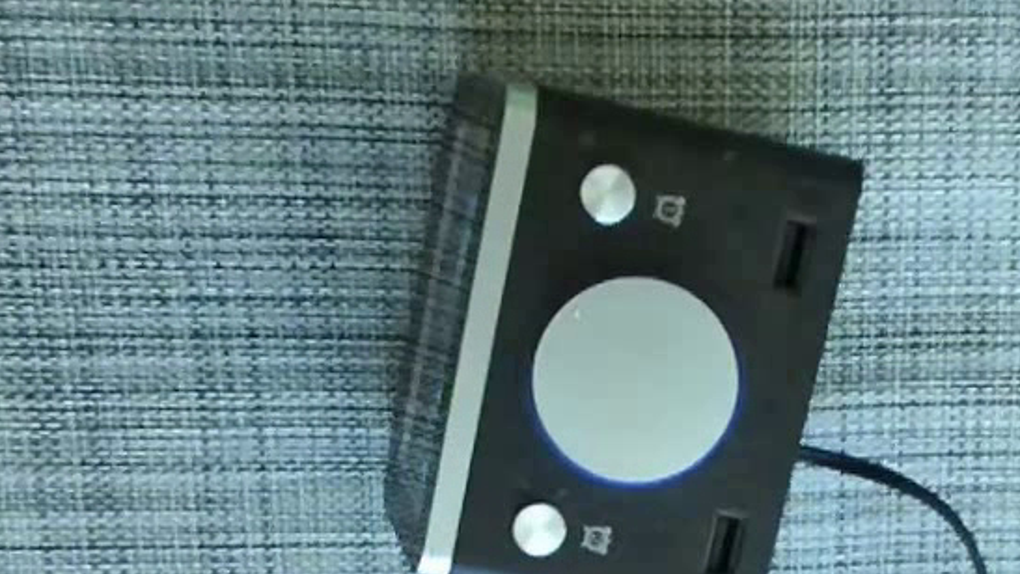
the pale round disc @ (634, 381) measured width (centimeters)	4.0
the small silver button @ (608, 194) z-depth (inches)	10.1
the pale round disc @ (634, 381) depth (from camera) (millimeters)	262
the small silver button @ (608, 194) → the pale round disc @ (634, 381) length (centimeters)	3.5
